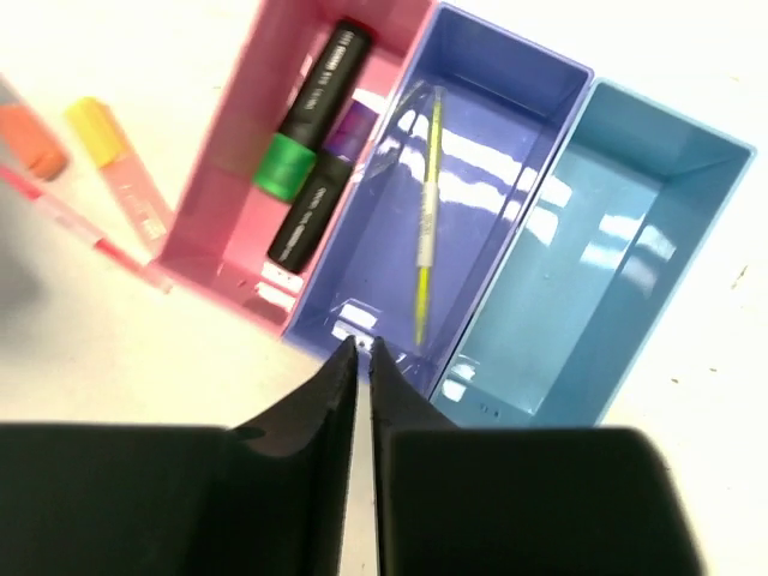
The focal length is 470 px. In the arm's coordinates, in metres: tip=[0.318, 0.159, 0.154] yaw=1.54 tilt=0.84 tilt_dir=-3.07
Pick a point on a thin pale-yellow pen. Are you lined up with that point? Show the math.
Thin pale-yellow pen: pixel (430, 195)
Where the gripper would land if lowered straight down: (399, 310)
Offset right in the image ~ 0.018 m
Offset up in the image ~ 0.068 m
Image right, in the arm's axes = (cos(yaw), sin(yaw)) = (cos(1.54), sin(1.54)) = (0.031, 1.000)
Image up, in the arm's axes = (-sin(yaw), cos(yaw)) = (-1.000, 0.031)
Move = offset right * image right + offset up * image up = 0.018 * (0.031, 1.000) + 0.068 * (-1.000, 0.031) = (-0.067, 0.020) m
Target = tip + move = (0.318, 0.159) + (-0.067, 0.020) = (0.251, 0.179) m
Distance to move = sqrt((-0.067)**2 + 0.020**2) = 0.070 m
Lined up (within 0.02 m)? 0.070 >= 0.02, so no
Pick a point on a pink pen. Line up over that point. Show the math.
Pink pen: pixel (126, 177)
Where the gripper would land if lowered straight down: (399, 310)
Offset right in the image ~ -0.166 m
Offset up in the image ~ 0.080 m
Image right, in the arm's axes = (cos(yaw), sin(yaw)) = (cos(1.54), sin(1.54)) = (0.031, 1.000)
Image up, in the arm's axes = (-sin(yaw), cos(yaw)) = (-1.000, 0.031)
Move = offset right * image right + offset up * image up = -0.166 * (0.031, 1.000) + 0.080 * (-1.000, 0.031) = (-0.085, -0.164) m
Target = tip + move = (0.318, 0.159) + (-0.085, -0.164) = (0.233, -0.005) m
Distance to move = sqrt((-0.085)**2 + (-0.164)**2) = 0.185 m
Lined up already (within 0.02 m)? 0.185 >= 0.02, so no
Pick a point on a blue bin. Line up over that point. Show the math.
Blue bin: pixel (633, 195)
Where the gripper would land if lowered straight down: (399, 310)
Offset right in the image ~ 0.132 m
Offset up in the image ~ 0.068 m
Image right, in the arm's axes = (cos(yaw), sin(yaw)) = (cos(1.54), sin(1.54)) = (0.031, 1.000)
Image up, in the arm's axes = (-sin(yaw), cos(yaw)) = (-1.000, 0.031)
Move = offset right * image right + offset up * image up = 0.132 * (0.031, 1.000) + 0.068 * (-1.000, 0.031) = (-0.064, 0.134) m
Target = tip + move = (0.318, 0.159) + (-0.064, 0.134) = (0.254, 0.293) m
Distance to move = sqrt((-0.064)**2 + 0.134**2) = 0.148 m
Lined up already (within 0.02 m)? 0.148 >= 0.02, so no
